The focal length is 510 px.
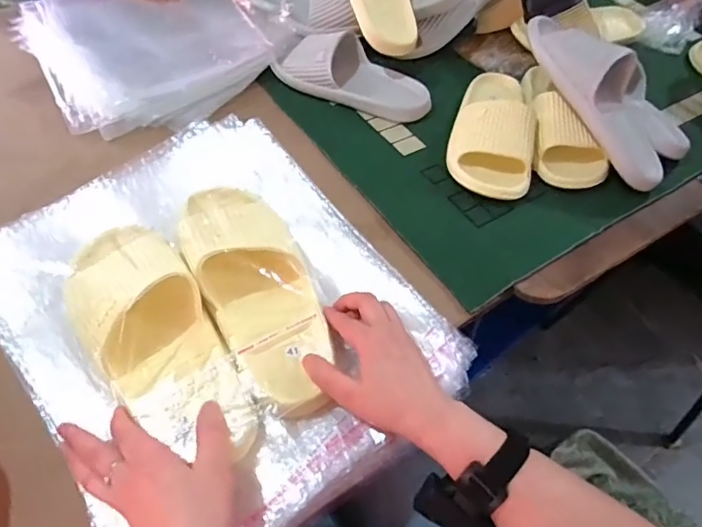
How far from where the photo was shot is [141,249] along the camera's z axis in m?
0.50

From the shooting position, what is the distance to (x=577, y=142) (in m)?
0.67

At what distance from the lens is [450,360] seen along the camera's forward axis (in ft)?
1.60

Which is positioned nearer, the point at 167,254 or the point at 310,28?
the point at 167,254

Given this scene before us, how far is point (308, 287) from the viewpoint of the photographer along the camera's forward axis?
0.51 meters

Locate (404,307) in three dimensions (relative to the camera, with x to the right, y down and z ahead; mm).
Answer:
(55, 45, 517)

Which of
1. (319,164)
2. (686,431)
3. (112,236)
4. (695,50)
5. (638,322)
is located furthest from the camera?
(638,322)

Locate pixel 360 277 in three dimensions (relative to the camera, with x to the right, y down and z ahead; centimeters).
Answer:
(1.2, 1.5, 54.0)

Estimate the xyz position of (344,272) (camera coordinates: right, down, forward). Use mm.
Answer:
(-6, 9, 547)

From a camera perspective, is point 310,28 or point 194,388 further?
point 310,28

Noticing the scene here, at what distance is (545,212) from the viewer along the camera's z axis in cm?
64.4

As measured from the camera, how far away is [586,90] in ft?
2.12

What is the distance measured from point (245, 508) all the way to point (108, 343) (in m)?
0.18

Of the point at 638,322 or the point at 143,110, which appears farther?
the point at 638,322

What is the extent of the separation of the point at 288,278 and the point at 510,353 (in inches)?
39.97

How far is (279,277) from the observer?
50.0 centimetres

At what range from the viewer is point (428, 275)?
59.0cm

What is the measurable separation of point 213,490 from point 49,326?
9.32 inches

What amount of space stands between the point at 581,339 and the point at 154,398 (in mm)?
1234

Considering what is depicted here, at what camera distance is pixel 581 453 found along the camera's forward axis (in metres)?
1.10

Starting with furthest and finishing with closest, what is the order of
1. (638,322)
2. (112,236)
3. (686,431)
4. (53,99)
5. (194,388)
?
(638,322)
(686,431)
(53,99)
(112,236)
(194,388)

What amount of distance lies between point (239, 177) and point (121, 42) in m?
0.45

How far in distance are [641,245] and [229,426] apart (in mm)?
527
